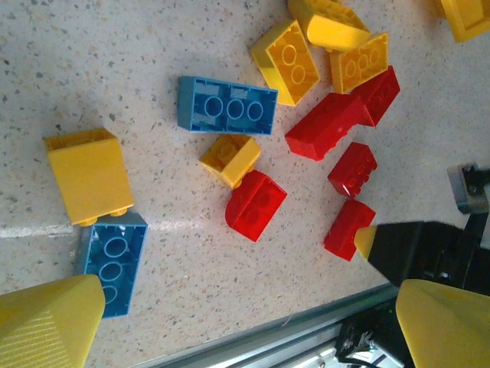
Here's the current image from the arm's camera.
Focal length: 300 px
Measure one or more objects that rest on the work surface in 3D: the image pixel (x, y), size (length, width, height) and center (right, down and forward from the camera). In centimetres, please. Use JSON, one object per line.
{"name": "blue toy brick", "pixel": [204, 105], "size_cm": [6.4, 3.1, 2.4], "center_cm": [-1.3, -5.1, 19.8]}

